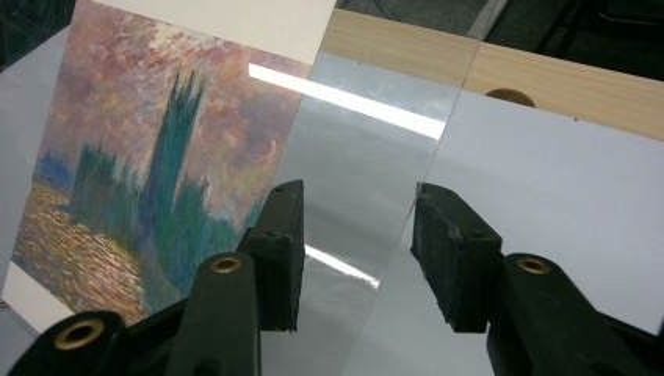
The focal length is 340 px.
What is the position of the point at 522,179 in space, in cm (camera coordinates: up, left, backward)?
(0.6, -14.5, -25.8)

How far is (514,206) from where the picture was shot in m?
0.248

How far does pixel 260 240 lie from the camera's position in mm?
73

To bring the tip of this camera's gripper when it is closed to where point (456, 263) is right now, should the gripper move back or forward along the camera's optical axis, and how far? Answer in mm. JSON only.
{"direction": "back", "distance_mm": 38}

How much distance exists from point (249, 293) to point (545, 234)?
23.8 centimetres

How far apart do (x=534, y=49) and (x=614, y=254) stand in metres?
1.228

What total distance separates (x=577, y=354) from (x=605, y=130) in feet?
0.960

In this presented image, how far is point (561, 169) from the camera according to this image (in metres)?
0.257

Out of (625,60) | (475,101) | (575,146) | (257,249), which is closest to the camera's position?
(257,249)

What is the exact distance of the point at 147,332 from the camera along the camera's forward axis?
64 mm

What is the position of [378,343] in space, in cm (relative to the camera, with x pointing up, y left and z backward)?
(-9.9, -2.9, -21.4)

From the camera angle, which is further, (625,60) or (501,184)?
(625,60)

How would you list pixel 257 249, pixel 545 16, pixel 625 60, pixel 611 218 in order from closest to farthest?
1. pixel 257 249
2. pixel 611 218
3. pixel 625 60
4. pixel 545 16

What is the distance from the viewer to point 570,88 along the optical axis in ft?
1.055

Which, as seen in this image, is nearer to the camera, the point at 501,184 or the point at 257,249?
the point at 257,249

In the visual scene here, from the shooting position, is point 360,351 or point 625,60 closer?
point 360,351

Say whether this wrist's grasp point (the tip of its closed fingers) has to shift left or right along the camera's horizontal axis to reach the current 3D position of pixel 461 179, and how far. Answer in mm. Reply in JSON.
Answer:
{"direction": "right", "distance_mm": 92}

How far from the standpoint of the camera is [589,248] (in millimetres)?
226

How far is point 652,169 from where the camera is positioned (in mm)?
247

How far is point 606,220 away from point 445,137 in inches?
4.98

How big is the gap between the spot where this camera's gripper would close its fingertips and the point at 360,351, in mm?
140

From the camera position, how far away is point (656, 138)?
0.282 meters

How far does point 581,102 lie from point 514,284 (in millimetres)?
331

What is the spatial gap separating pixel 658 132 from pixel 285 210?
353 mm

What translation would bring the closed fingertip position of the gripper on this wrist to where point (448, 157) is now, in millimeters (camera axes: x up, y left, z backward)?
(31, -86, -164)

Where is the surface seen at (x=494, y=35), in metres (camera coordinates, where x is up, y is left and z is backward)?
(0.567, -0.605, -1.259)

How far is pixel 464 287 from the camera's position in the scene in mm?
75
